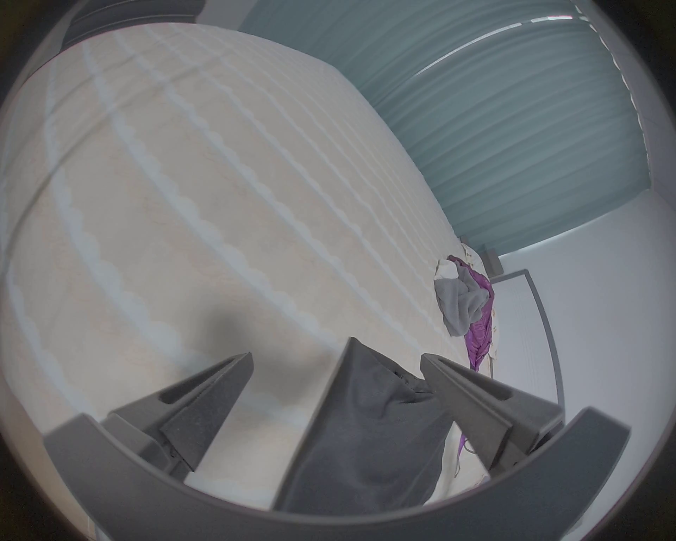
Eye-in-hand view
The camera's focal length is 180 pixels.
Tell me which of pixel (223, 375) and pixel (295, 297) is more distant from the lens.
Pixel (295, 297) is further away.
Quick one: how much further out is pixel (473, 231) than pixel (284, 381), in cm?
I'd say 128.9 cm.
How far is pixel (252, 303) from where the picture was taken, in cm?
Approximately 13.5 cm.
I need the actual distance from pixel (252, 303) to pixel (239, 269), not the on-screen one. Give it in cm.
~2.8 cm
Give me the range from the camera to pixel (211, 277). Give it in cm.
Somewhere near 11.9 cm.
